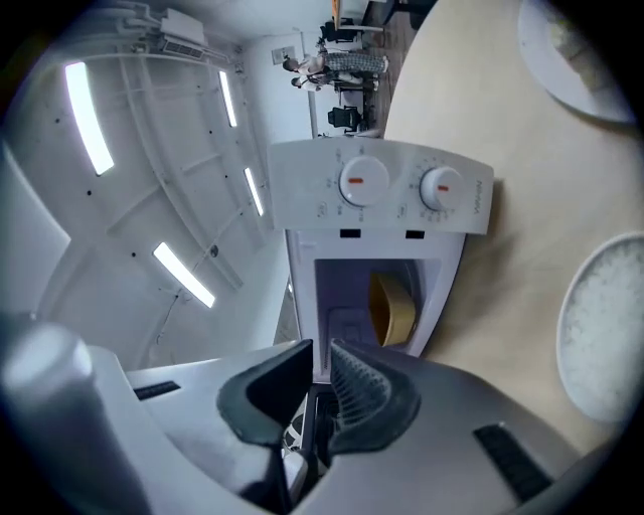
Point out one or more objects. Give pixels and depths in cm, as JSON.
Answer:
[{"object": "dials", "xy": [363, 183], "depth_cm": 11.0}]

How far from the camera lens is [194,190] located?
6.846ft

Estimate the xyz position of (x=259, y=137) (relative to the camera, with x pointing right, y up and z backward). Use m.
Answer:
(-1.625, 3.242, -3.103)

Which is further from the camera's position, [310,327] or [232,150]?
[232,150]

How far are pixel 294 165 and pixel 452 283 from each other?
0.834ft

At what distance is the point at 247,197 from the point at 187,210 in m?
1.841

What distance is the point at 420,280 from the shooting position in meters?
0.229

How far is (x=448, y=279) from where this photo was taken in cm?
18.3

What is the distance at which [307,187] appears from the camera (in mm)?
122

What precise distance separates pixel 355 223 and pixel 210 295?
2.472m

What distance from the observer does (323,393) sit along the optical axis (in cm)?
26.1

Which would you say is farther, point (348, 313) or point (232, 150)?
point (232, 150)

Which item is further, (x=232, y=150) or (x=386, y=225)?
(x=232, y=150)

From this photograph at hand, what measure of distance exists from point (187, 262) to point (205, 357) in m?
1.779

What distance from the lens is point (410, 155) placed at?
0.337 ft

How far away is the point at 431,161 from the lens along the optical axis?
101mm

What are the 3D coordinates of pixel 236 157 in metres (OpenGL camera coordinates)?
(-2.053, 2.546, -2.957)

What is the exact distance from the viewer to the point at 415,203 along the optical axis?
12.1cm
